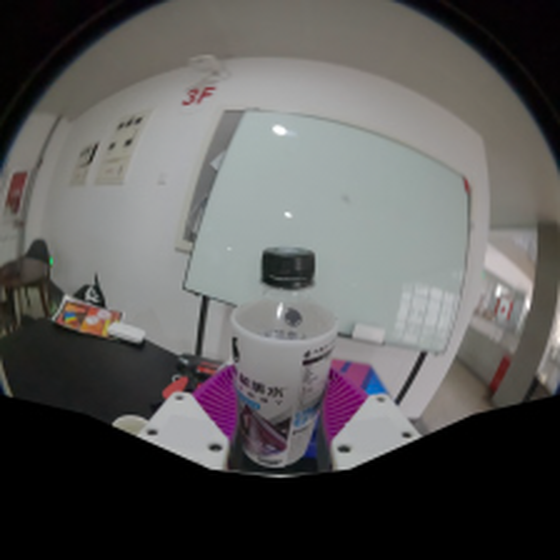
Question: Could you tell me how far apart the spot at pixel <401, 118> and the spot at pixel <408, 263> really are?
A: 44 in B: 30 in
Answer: A

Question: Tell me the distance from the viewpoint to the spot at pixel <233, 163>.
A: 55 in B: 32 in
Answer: B

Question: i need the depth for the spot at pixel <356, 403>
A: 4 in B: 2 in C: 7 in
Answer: A

